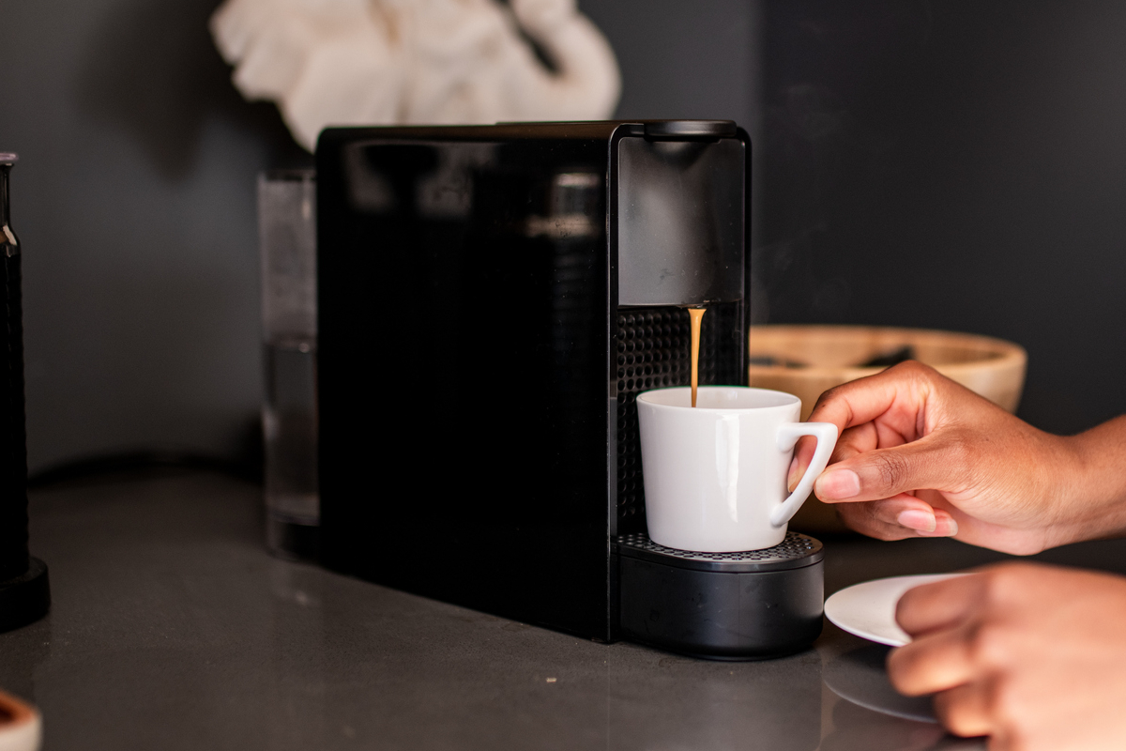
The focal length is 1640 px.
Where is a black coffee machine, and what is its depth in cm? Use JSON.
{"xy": [537, 373], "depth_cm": 66.5}
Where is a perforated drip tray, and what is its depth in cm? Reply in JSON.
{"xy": [726, 560], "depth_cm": 62.3}
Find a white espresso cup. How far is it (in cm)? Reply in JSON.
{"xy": [722, 465], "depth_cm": 62.2}
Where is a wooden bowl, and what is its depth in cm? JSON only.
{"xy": [866, 345], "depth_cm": 97.1}
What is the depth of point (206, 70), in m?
0.95
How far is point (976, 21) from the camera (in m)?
1.18
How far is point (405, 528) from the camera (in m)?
0.72
